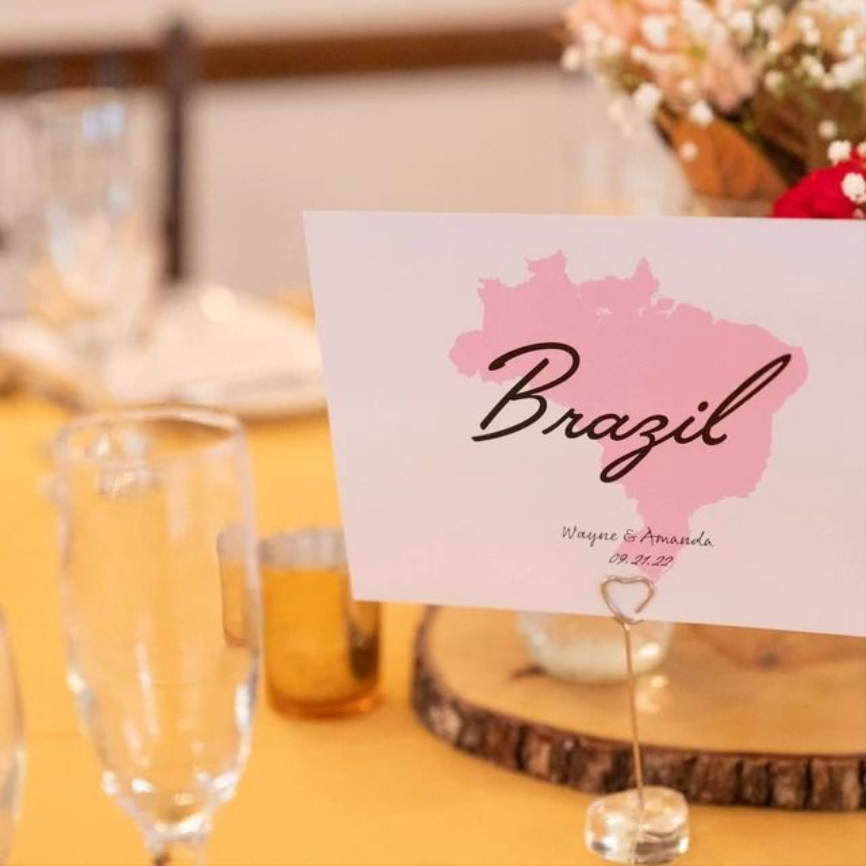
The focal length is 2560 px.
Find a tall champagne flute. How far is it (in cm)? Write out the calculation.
Position in the image: (160, 612)
Edges: (148, 413), (176, 859)
Size in pixels = √((176 - 148)² + (859 - 413)²) = 447 px
Actual size ≈ 13.0 cm
Distance = focal length × actual size / size in pixels = 2560 × 13.0 / 447 = 74.5 cm
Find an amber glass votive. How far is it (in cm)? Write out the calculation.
Position in the image: (315, 628)
Edges: (298, 531), (333, 715)
Size in pixels = √((333 - 298)² + (715 - 531)²) = 187 px
Actual size ≈ 6.6 cm
Distance = focal length × actual size / size in pixels = 2560 × 6.6 / 187 = 90.4 cm
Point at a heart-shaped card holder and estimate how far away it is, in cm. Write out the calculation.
Position in the image: (635, 601)
Edges: (601, 587), (647, 604)
Size in pixels = √((647 - 601)² + (604 - 587)²) = 49 px
Actual size ≈ 1.5 cm
Distance = focal length × actual size / size in pixels = 2560 × 1.5 / 49 = 78.4 cm
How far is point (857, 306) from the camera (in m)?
0.74
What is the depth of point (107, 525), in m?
0.73
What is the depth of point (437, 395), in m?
0.79
